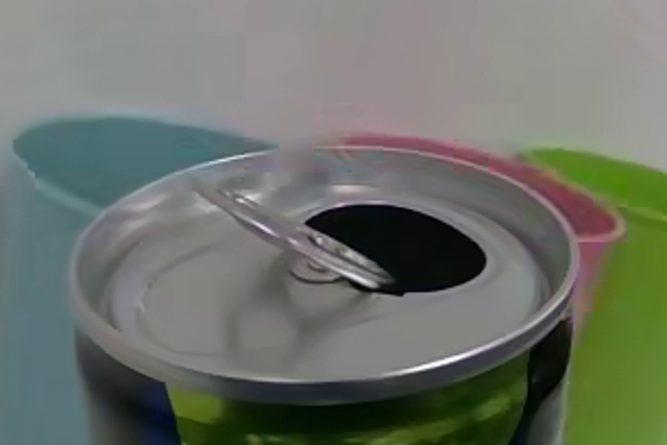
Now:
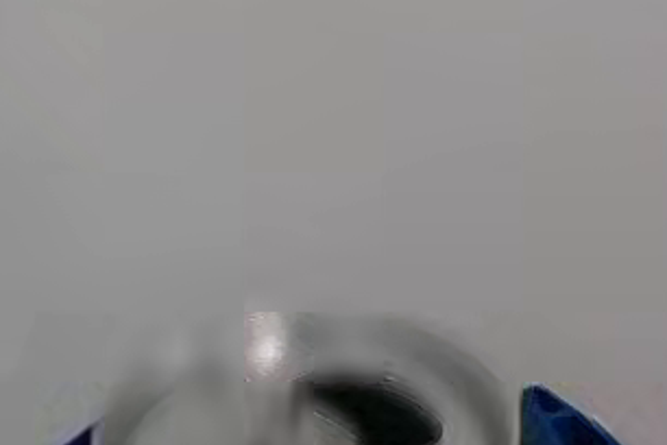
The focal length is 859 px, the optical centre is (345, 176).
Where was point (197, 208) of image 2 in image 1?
out of view
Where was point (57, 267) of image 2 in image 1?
out of view
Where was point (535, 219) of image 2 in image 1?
out of view
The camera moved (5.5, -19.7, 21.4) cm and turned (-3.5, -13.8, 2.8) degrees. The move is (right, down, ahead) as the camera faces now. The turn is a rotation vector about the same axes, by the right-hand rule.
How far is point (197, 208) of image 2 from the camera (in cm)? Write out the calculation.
Match in image 1: out of view, so can't triangulate
Depth by eye ~ 19.0 cm
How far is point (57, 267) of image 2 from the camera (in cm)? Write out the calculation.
Match in image 1: out of view, so can't triangulate
Depth by eye ~ 18.2 cm
